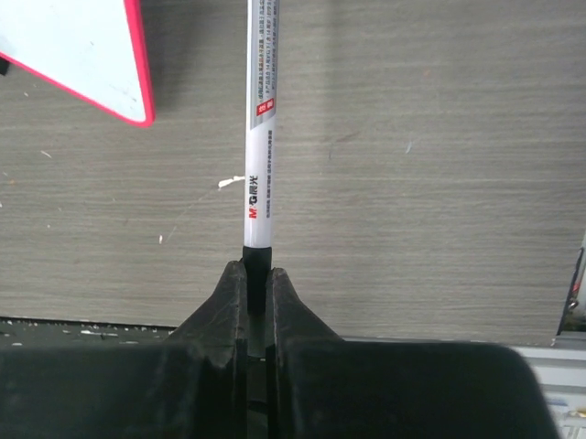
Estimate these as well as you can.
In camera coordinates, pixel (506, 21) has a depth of 27.7 centimetres.
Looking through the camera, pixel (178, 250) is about 36.0 centimetres away.
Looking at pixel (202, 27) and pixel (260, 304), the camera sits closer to pixel (260, 304).
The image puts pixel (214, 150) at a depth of 32.3 centimetres.
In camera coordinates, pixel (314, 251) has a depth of 35.0 centimetres.
